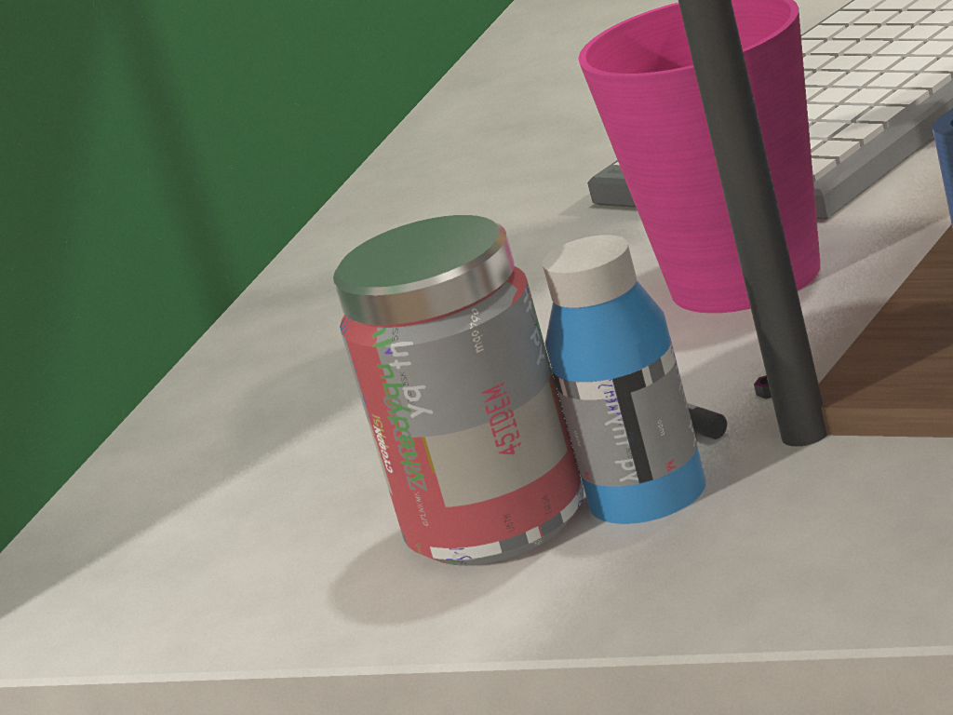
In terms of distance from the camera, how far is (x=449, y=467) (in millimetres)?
913

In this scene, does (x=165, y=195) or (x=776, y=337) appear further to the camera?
(x=165, y=195)

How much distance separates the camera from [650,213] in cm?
107.1

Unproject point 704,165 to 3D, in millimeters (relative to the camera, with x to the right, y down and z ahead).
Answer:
(88, -74, 1042)

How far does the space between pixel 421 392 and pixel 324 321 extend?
28.3cm

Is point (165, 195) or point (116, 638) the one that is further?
point (165, 195)

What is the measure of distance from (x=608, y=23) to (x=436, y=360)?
61.1 centimetres

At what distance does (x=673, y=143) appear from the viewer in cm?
104.0

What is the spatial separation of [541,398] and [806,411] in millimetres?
98

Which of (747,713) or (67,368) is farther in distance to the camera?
(67,368)

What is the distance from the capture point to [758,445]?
96.3cm

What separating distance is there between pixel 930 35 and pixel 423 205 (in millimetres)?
252

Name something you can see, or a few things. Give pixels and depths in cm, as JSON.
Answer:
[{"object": "jar", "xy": [458, 390], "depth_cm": 90.1}]

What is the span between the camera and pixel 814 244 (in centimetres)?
108.3

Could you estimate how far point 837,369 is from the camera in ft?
3.207

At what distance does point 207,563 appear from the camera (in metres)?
0.991

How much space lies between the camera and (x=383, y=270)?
907mm

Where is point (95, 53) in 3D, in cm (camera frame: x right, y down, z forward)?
(-16.1, -12.9, 113.9)
